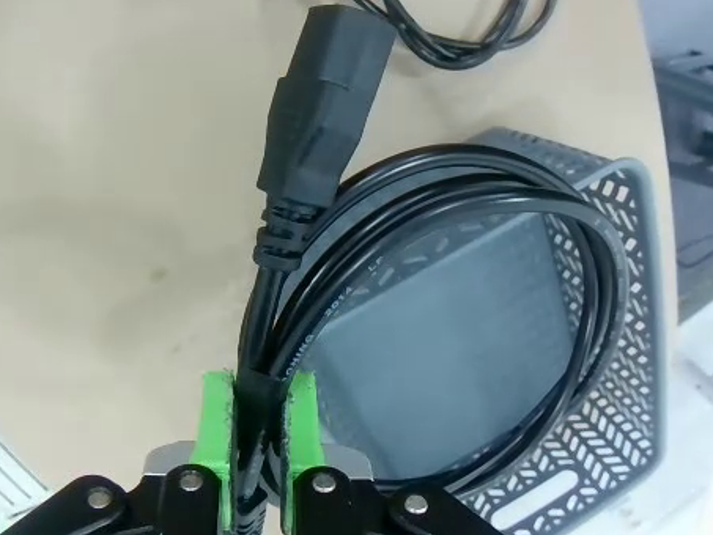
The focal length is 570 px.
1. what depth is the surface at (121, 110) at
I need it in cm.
Its depth is about 30.9 centimeters.
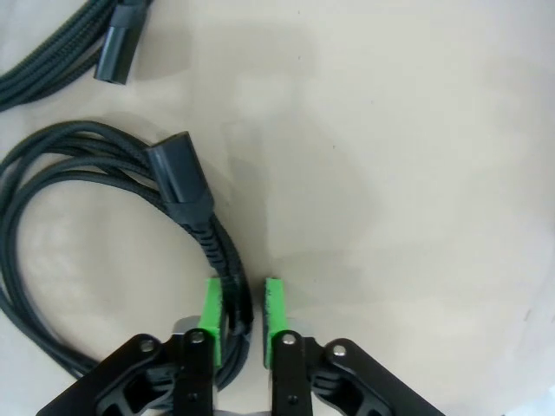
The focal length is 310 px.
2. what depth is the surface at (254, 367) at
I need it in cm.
Its depth is about 17.6 centimeters.
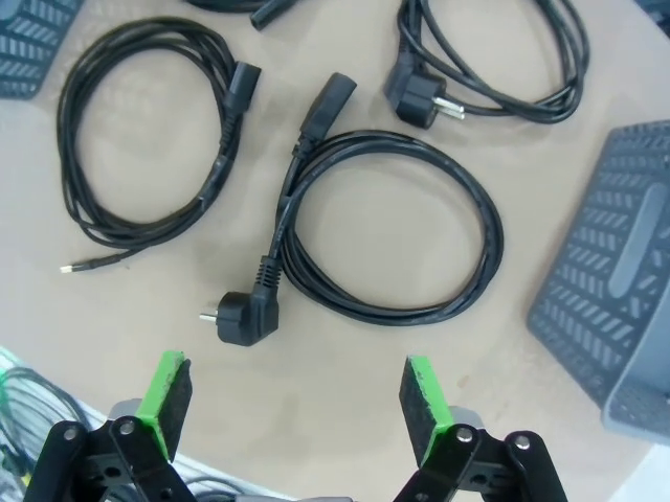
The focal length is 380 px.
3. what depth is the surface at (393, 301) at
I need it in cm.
Its depth is about 27.8 centimeters.
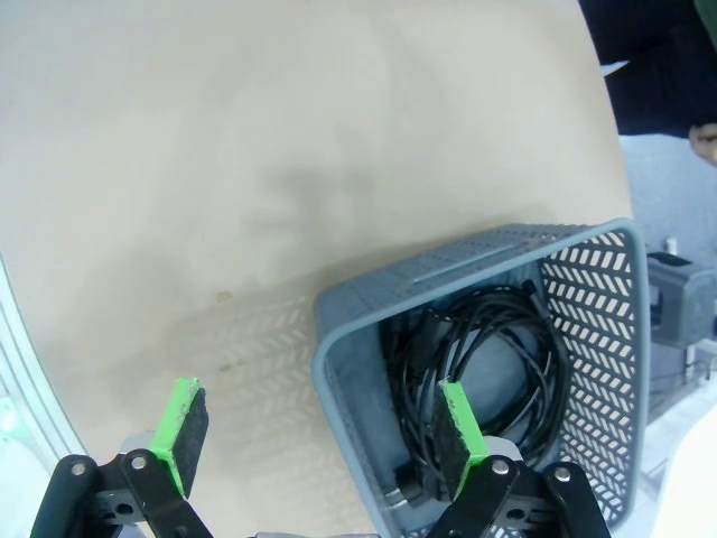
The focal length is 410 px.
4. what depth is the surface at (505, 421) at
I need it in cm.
Its depth is about 35.2 centimeters.
